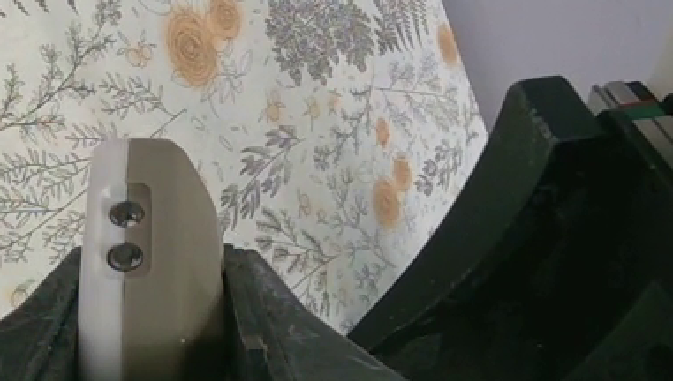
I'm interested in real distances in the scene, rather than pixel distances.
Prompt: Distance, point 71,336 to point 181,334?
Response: 0.6 inches

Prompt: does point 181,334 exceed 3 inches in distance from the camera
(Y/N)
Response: Y

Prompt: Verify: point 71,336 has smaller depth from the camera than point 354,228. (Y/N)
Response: Y

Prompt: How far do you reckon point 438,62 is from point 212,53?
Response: 12.6 inches

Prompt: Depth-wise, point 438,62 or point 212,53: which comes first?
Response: point 212,53

